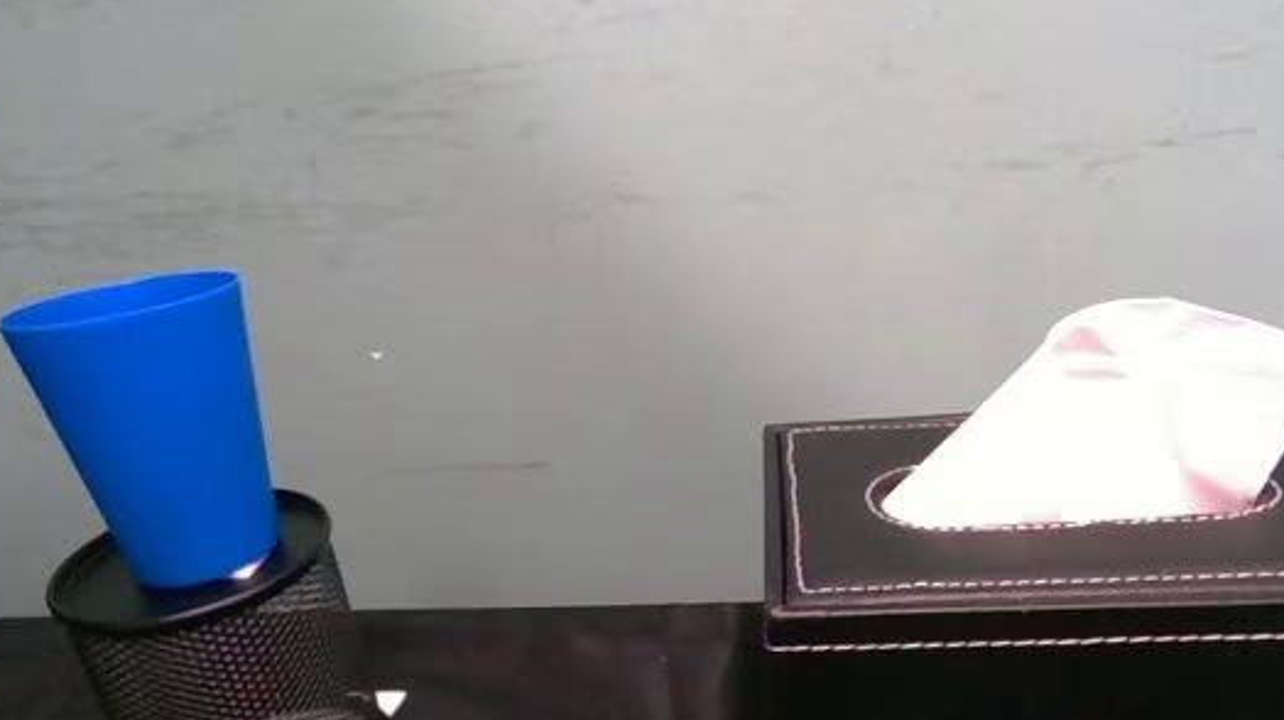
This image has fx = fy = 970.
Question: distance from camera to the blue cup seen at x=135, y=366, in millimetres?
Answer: It's roughly 247 millimetres from the lens.

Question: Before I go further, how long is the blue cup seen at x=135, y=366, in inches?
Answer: I'd say 3.7 inches.

